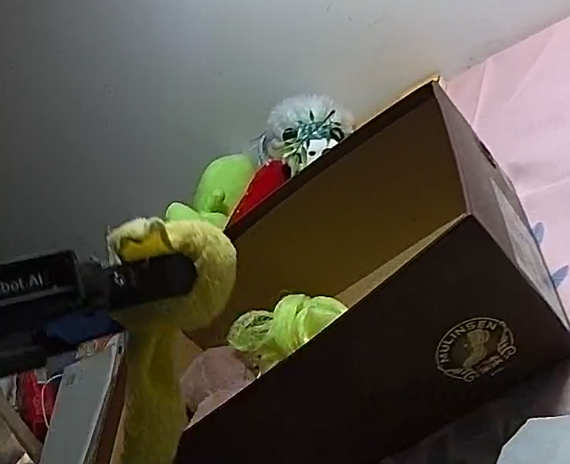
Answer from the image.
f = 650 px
Operator: Point 472,258 or point 1,428: which one is nearer the camera?
Robot: point 472,258
Operator: Which sits closer to the camera, point 189,379 or point 302,442, in this frame?
Robot: point 302,442
Operator: Report the depth value at point 252,171. [cm]
Robot: 90.8cm
